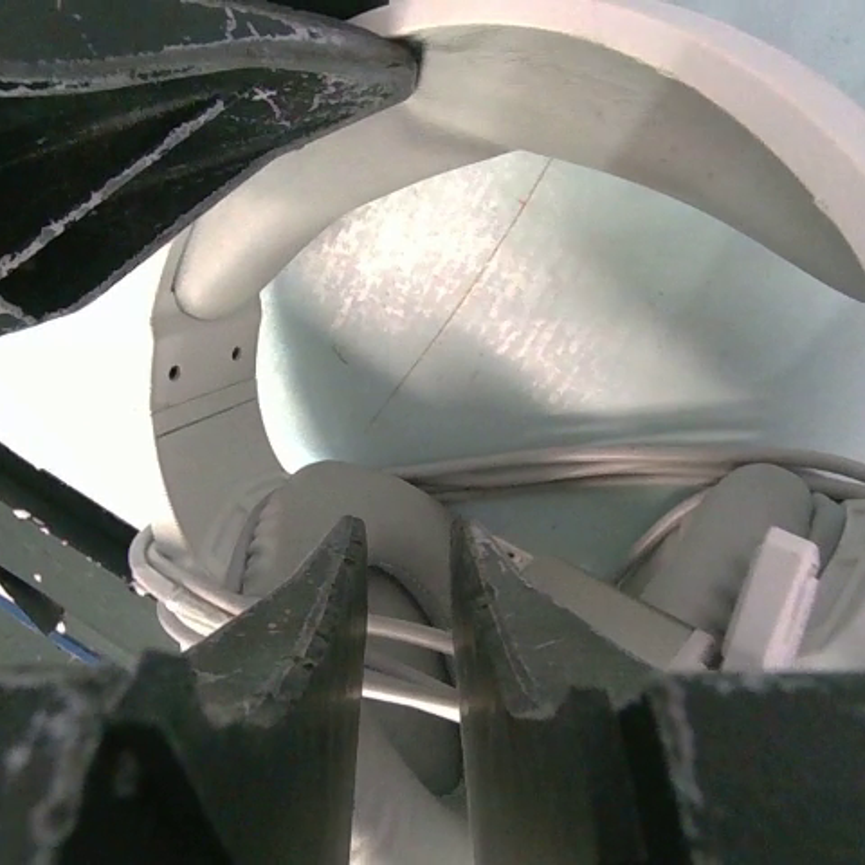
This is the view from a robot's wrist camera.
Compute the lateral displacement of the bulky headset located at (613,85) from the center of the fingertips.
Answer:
1.3 inches to the right
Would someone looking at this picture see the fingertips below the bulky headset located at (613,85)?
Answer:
yes
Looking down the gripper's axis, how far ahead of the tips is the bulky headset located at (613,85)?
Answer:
around 1.4 inches
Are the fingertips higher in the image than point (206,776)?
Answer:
yes
